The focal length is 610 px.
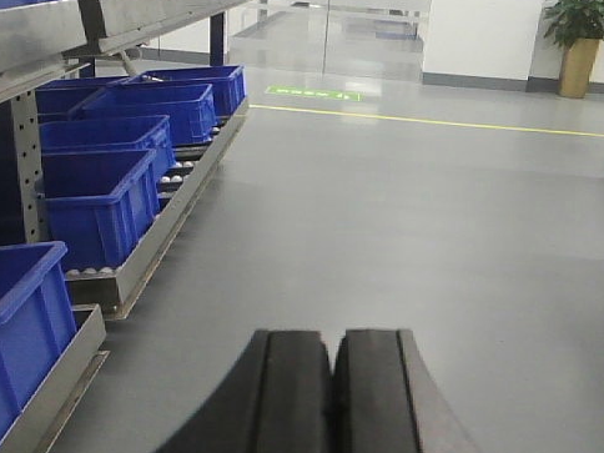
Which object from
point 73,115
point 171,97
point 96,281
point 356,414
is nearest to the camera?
point 356,414

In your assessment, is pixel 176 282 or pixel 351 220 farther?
pixel 351 220

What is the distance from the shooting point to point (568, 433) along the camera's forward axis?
147.0 centimetres

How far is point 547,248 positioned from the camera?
241.8cm

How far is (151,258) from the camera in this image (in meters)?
1.500

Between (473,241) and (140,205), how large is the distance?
1.429m

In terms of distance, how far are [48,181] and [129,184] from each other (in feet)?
1.207

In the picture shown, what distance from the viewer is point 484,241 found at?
8.035 ft

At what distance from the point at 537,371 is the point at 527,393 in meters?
0.118

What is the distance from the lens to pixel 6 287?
106.3cm

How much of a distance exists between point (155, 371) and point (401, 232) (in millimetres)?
1223

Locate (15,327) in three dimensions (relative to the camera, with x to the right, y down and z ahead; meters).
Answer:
(-0.409, 0.144, 0.907)

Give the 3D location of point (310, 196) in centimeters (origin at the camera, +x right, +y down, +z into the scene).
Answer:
(4.0, -13.7, 279.6)

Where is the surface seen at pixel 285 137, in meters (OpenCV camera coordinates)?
(-0.098, -0.533, 3.666)

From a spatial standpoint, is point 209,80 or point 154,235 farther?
point 209,80

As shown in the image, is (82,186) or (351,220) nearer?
(82,186)

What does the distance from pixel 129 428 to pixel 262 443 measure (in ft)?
4.720

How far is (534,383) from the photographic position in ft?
5.365

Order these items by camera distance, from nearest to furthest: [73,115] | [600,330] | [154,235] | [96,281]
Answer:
[96,281] → [154,235] → [600,330] → [73,115]

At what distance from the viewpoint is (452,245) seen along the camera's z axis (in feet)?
7.852

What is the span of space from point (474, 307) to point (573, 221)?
101.8 centimetres

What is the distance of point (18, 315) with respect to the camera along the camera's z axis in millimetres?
916

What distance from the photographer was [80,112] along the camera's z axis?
2248mm
